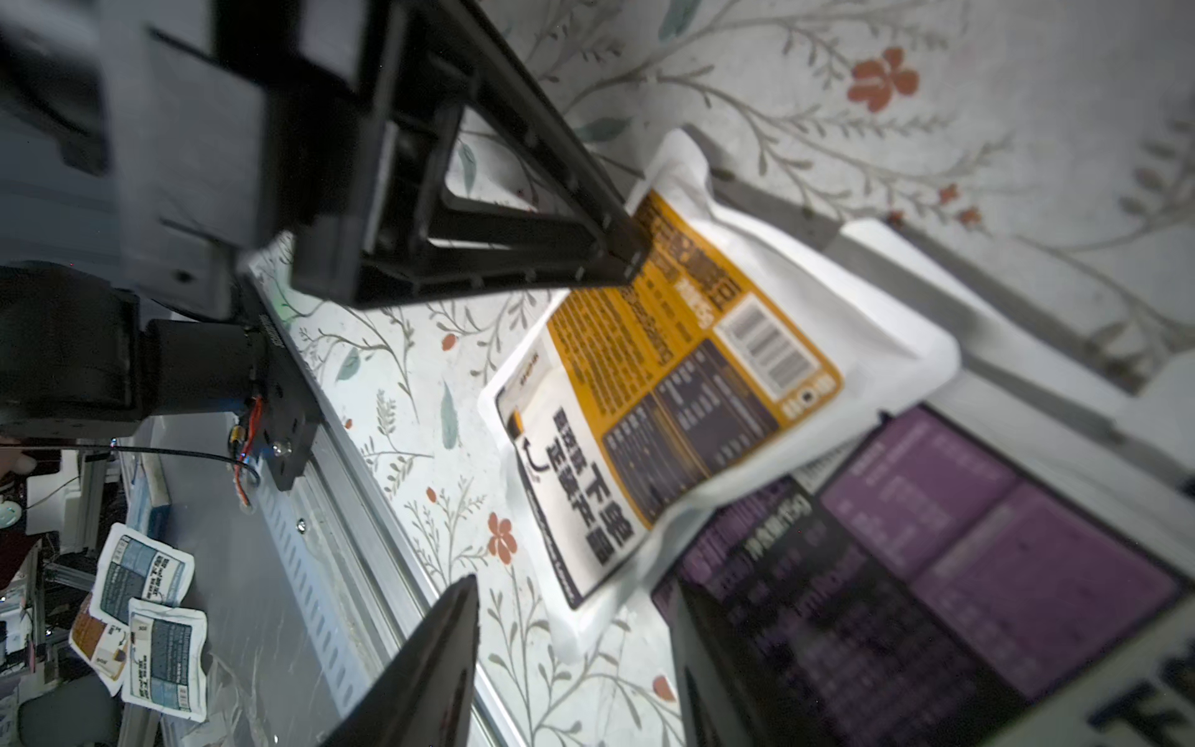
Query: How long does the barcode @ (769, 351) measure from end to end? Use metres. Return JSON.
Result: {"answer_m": 0.023}
